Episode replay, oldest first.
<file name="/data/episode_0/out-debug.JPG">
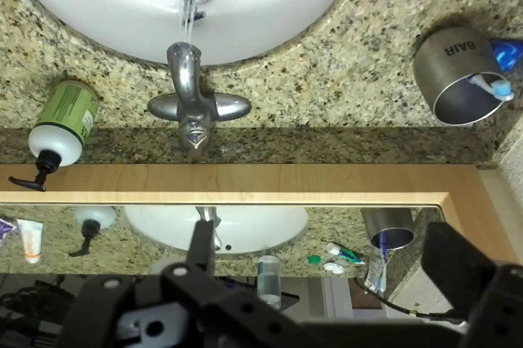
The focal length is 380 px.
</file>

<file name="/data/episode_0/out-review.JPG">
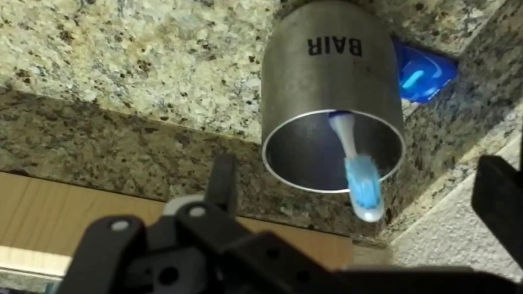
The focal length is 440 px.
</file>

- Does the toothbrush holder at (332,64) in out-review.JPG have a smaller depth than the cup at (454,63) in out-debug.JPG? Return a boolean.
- true
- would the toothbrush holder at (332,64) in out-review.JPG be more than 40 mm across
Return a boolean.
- true
